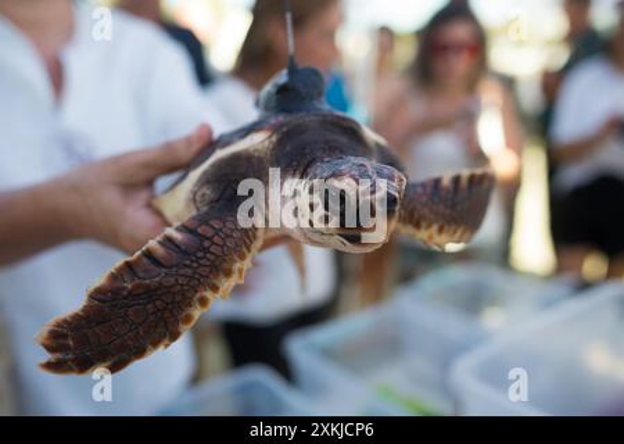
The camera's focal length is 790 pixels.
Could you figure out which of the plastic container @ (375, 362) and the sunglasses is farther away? The sunglasses.
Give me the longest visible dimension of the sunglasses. 0.14 m.
